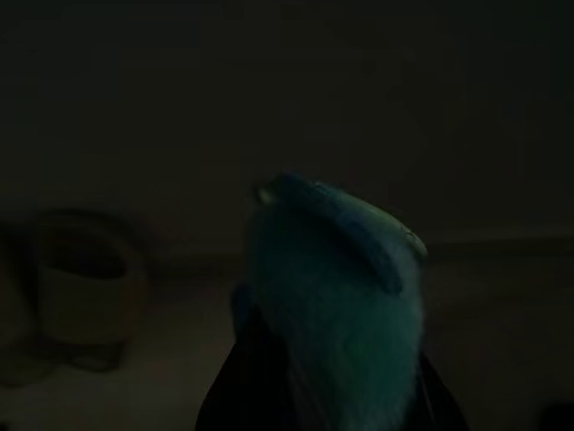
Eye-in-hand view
The fluffy teal keychain pendant seen at (x=336, y=320) has a depth from the camera of 0.065m.
From the viewpoint of this photo, the spot at (x=350, y=418) is 0.062m away.
Along the camera's viewing axis, the spot at (x=382, y=334) is 0.064m out.
The distance between the lens and the spot at (x=282, y=262) is 0.071m.
The estimated depth of the spot at (x=345, y=292) from the camera is 0.066m.
